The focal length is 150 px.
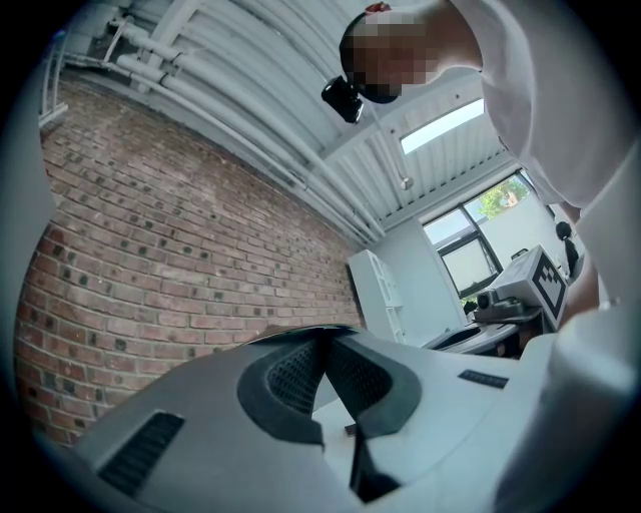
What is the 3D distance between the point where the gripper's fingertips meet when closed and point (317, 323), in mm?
978

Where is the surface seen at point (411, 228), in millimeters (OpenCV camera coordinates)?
(1599, -483, 2528)

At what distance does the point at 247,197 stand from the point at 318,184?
0.779 m

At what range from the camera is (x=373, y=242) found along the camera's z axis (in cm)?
282.1

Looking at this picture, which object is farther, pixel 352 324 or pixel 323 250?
pixel 323 250

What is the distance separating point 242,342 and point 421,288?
96.50 inches

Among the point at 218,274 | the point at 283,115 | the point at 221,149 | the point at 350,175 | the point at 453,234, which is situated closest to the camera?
the point at 218,274

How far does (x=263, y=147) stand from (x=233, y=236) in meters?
0.868

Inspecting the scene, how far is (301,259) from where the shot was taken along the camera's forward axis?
3.865 feet

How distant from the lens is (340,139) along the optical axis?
1386mm

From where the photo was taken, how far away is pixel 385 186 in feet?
7.048

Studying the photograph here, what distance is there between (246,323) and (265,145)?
1.260m

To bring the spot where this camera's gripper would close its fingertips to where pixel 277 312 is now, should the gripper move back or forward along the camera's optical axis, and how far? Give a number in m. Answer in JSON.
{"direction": "forward", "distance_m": 0.678}

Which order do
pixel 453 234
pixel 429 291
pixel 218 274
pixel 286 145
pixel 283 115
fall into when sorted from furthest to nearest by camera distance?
pixel 453 234 > pixel 429 291 > pixel 286 145 > pixel 283 115 > pixel 218 274

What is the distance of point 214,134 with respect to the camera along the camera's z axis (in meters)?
0.864

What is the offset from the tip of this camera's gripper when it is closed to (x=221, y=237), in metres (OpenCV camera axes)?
(-0.536, -0.144, 0.592)

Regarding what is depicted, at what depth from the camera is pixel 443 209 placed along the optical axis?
2.378 meters

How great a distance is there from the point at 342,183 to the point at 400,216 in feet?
5.363

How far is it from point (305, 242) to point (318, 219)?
0.561 meters

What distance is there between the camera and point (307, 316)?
37.56 inches

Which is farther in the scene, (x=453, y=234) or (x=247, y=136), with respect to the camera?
(x=453, y=234)

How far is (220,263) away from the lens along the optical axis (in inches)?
25.44

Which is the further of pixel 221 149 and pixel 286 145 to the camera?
pixel 286 145

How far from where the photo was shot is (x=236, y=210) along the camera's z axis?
853 mm

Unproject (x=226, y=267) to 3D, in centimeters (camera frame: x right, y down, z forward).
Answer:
(-46.9, 5.7, 66.5)

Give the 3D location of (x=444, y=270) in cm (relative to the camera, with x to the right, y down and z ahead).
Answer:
(188.9, 23.0, 200.8)

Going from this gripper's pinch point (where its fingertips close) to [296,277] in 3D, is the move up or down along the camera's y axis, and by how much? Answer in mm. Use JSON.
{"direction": "down", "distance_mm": 98}
